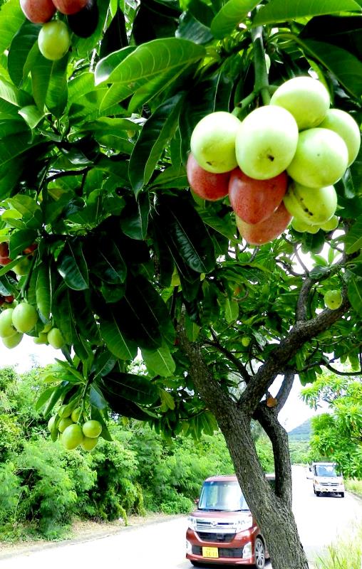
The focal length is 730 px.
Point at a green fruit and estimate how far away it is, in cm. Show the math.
Location: (266, 142)
Opposite edges: (253, 177), (279, 107)
Span in the image = sqrt((279 - 253)^2 + (177 - 107)^2) = 75 px
Physical span: about 7.0 cm
Distance = focal length * physical span / span in the image = 730 * 7.0 / 75 = 68.1 cm
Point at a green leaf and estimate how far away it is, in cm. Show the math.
Location: (150, 67)
Opposite edges: (101, 104), (195, 43)
Span in the image = sqrt((195 - 101)^2 + (104 - 43)^2) = 112 px
Physical span: about 12.3 cm
Distance = focal length * physical span / span in the image = 730 * 12.3 / 112 = 80.2 cm
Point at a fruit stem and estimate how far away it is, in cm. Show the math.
Location: (260, 65)
Opposite edges: (256, 27), (264, 104)
Span in the image = sqrt((264 - 256)^2 + (104 - 27)^2) = 77 px
Physical span: about 8.3 cm
Distance = focal length * physical span / span in the image = 730 * 8.3 / 77 = 78.7 cm
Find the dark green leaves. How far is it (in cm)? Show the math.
Location: (153, 141)
Opposite edges: (133, 189), (177, 93)
Span in the image = sqrt((177 - 133)^2 + (189 - 93)^2) = 106 px
Physical span: about 13.0 cm
Distance = focal length * physical span / span in the image = 730 * 13.0 / 106 = 89.5 cm
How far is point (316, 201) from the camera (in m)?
0.727
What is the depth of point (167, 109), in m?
0.888
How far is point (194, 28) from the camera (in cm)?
84.8
